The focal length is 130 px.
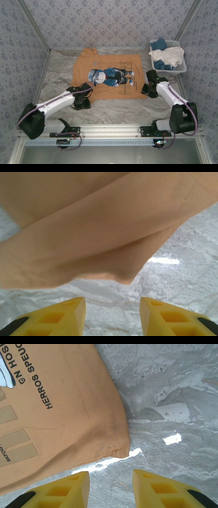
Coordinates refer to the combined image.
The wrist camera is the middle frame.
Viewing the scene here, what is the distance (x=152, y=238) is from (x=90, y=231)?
5.1cm

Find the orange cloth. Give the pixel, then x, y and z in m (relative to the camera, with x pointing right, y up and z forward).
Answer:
[102,233], at (-0.006, 0.016, 0.104)

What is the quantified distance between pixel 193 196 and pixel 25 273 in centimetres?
15.0

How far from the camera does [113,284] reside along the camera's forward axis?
5.09 inches

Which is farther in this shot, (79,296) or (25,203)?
(79,296)

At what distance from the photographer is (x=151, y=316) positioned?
0.221ft

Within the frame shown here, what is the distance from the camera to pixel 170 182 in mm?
94

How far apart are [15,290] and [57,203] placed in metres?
0.09

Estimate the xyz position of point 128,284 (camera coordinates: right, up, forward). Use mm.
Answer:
(18, -30, 130)

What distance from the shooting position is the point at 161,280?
130 millimetres

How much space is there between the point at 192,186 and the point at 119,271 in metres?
0.09

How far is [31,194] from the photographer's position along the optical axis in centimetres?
9.4

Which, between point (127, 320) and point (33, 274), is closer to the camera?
point (33, 274)

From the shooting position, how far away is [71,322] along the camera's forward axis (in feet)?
0.21

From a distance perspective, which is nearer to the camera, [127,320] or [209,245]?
[209,245]

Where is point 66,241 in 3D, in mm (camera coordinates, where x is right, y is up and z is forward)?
(-35, 10, 104)

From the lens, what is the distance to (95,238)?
0.10 meters

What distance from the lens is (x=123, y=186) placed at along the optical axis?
0.09 meters
